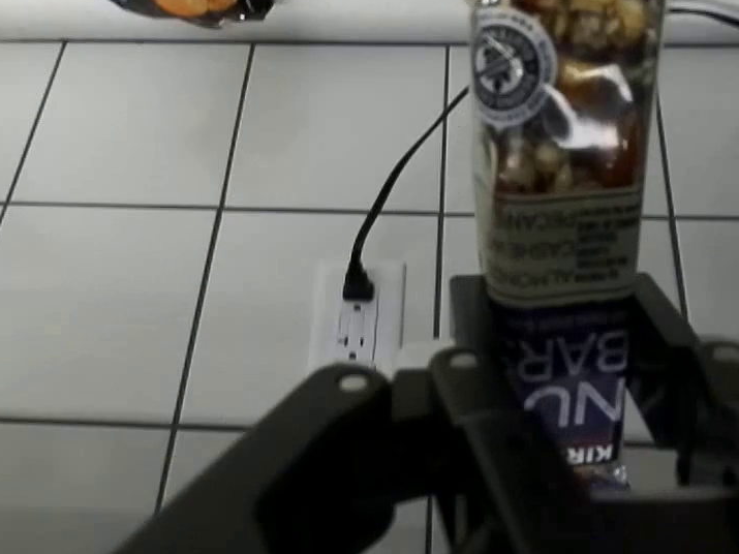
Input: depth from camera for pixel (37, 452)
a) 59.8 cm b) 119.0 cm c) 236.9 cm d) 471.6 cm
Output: a
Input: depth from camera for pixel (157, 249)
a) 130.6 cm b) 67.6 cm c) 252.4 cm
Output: b
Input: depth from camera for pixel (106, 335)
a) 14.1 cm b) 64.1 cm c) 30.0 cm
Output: b
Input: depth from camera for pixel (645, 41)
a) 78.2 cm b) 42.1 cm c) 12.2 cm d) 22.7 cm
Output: c
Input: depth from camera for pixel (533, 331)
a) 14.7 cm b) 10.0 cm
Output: a
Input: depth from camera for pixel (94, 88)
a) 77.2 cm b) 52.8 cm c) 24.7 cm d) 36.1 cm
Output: a
